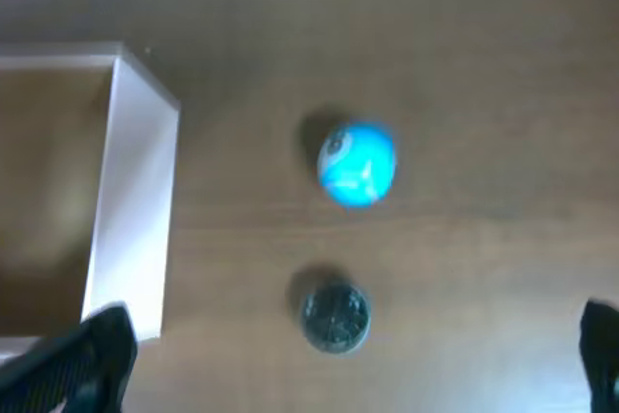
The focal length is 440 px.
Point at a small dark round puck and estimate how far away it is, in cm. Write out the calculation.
Location: (336, 307)
Edges: (301, 318), (370, 318)
Apparent size = 370 - 301 = 69 px
Real size ≈ 5.0 cm
Depth = focal length × real size / apparent size = 440 × 5.0 / 69 = 31.9 cm
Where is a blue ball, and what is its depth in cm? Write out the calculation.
Location: (356, 165)
Edges: (357, 123), (357, 207)
Apparent size = 207 - 123 = 84 px
Real size ≈ 6.2 cm
Depth = focal length × real size / apparent size = 440 × 6.2 / 84 = 32.5 cm
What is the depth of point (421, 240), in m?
0.355
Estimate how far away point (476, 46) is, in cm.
39.5
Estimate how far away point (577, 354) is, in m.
0.331
